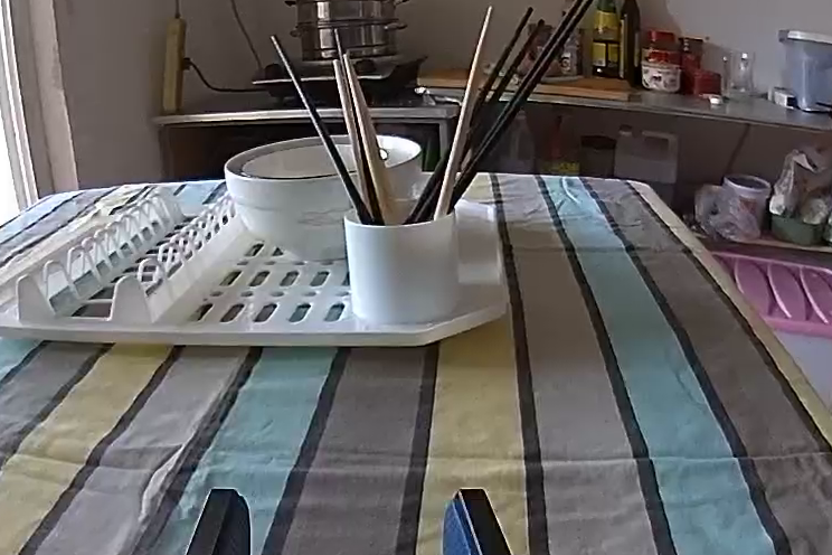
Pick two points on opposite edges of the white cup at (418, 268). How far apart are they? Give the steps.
Actual size ≈ 6.4 cm
Opposite edges: (347, 270), (457, 268)
Apparent size = √((457 − 347)² + (270 − 268)²) = 110 px
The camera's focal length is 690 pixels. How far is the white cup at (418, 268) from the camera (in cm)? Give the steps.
Depth = focal length × actual size / apparent size = 690 × 6.4 / 110 = 40.1 cm
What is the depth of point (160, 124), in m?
1.562
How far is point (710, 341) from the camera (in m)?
0.376
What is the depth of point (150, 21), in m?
1.458
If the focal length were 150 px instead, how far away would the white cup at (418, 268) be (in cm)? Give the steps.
Depth = focal length × actual size / apparent size = 150 × 6.4 / 110 = 8.7 cm
